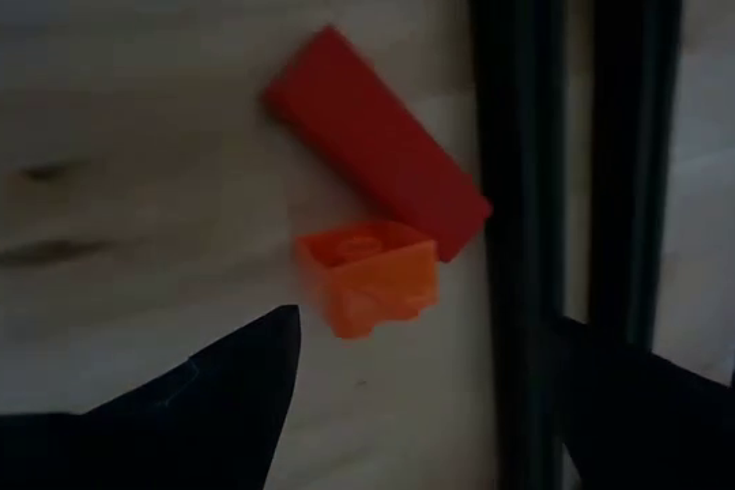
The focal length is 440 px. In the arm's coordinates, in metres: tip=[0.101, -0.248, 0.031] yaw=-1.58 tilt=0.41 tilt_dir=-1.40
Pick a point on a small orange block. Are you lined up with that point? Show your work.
Small orange block: at (366, 260)
Where the gripper would land: (400, 305)
Error right in the image ≈ -0.009 m
Error up in the image ≈ 0.013 m
Image right, in the arm's axes = (cos(yaw), sin(yaw)) = (cos(-1.58), sin(-1.58)) = (-0.009, -1.000)
Image up, in the arm's axes = (-sin(yaw), cos(yaw)) = (1.000, -0.009)
Move = error right × image right + error up × image up = -0.009 × (-0.009, -1.000) + 0.013 × (1.000, -0.009) = (0.013, 0.009) m
Target = tip + move = (0.101, -0.248) + (0.013, 0.009) = (0.114, -0.239) m
Length of the move = √(0.013² + 0.009²) = 0.016 m
Lined up (within 0.02 m)? 0.016 < 0.02, so yes
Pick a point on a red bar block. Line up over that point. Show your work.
Red bar block: at (327, 95)
Where the gripper would land: (400, 305)
Error right in the image ≈ -0.013 m
Error up in the image ≈ 0.054 m
Image right, in the arm's axes = (cos(yaw), sin(yaw)) = (cos(-1.58), sin(-1.58)) = (-0.009, -1.000)
Image up, in the arm's axes = (-sin(yaw), cos(yaw)) = (1.000, -0.009)
Move = error right × image right + error up × image up = -0.013 × (-0.009, -1.000) + 0.054 × (1.000, -0.009) = (0.054, 0.013) m
Target = tip + move = (0.101, -0.248) + (0.054, 0.013) = (0.155, -0.235) m
Length of the move = √(0.054² + 0.013²) = 0.056 m
Lined up before the move (within 0.02 m)? 0.056 ≥ 0.02, so no
